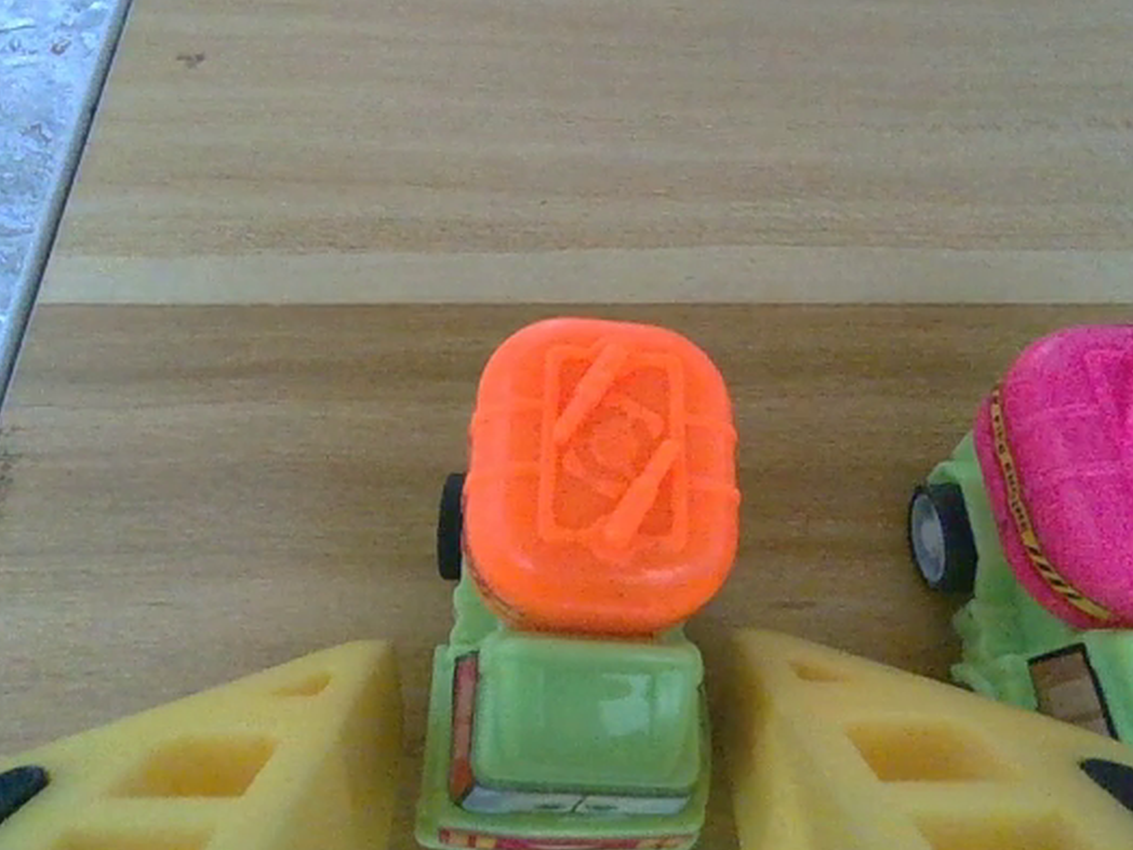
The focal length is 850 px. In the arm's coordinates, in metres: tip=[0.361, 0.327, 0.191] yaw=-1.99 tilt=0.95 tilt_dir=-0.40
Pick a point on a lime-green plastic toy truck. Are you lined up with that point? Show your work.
Lime-green plastic toy truck: at (593, 487)
Going straight down, the gripper lands at: (561, 675)
Gap right in the picture ≈ 0.004 m
Gap up in the picture ≈ 0.011 m
Picture right, in the arm's axes = (cos(yaw), sin(yaw)) = (cos(-1.99), sin(-1.99)) = (-0.407, -0.913)
Picture up, in the arm's axes = (-sin(yaw), cos(yaw)) = (0.913, -0.407)
Move = gap right · picture right + gap up · picture up = 0.004 · (-0.407, -0.913) + 0.011 · (0.913, -0.407) = (0.008, -0.008) m
New position = tip + move = (0.361, 0.327) + (0.008, -0.008) = (0.369, 0.319) m
Length of the move = √(0.008² + (-0.008)²) = 0.011 m
Lined up (within 0.02 m)? 0.011 < 0.02, so yes
